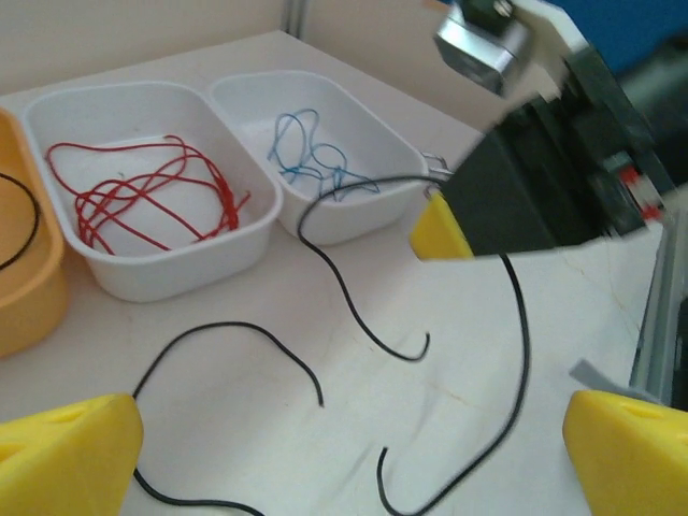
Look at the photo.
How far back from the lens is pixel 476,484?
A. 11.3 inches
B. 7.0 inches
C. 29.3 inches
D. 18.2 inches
A
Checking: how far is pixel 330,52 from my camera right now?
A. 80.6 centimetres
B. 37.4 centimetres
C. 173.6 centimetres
A
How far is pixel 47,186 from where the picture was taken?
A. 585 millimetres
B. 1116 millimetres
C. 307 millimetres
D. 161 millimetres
C
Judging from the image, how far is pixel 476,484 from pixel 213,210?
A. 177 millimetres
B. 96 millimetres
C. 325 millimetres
C
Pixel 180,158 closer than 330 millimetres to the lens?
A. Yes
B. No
B
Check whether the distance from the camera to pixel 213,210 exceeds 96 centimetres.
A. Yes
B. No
B
